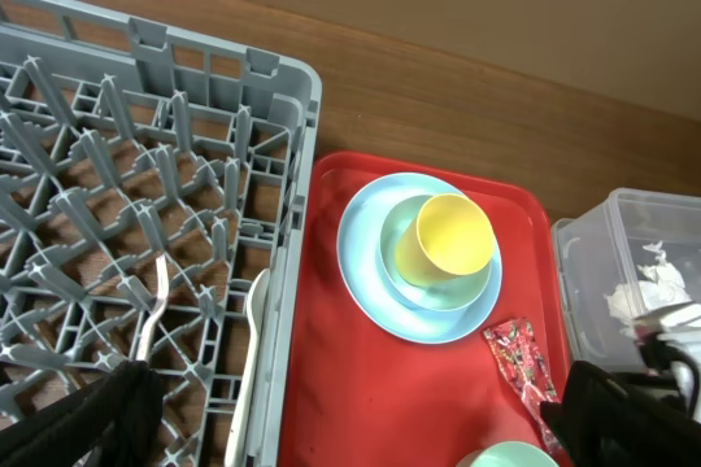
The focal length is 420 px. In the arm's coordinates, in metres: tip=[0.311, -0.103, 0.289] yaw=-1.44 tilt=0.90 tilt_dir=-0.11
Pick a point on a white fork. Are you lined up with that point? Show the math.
White fork: at (146, 340)
Spot straight below the gripper: (269, 403)
Error right in the image ≈ -0.095 m
Error up in the image ≈ 0.046 m
Image right, in the arm's axes = (cos(yaw), sin(yaw)) = (cos(-1.44), sin(-1.44)) = (0.130, -0.991)
Image up, in the arm's axes = (-sin(yaw), cos(yaw)) = (0.991, 0.130)
Move = error right · image right + error up · image up = -0.095 · (0.130, -0.991) + 0.046 · (0.991, 0.130) = (0.033, 0.100) m
Target = tip + move = (0.311, -0.103) + (0.033, 0.100) = (0.344, -0.003) m
Distance to move = √(0.033² + 0.100²) = 0.105 m
Lined up (within 0.02 m)? 0.105 ≥ 0.02, so no
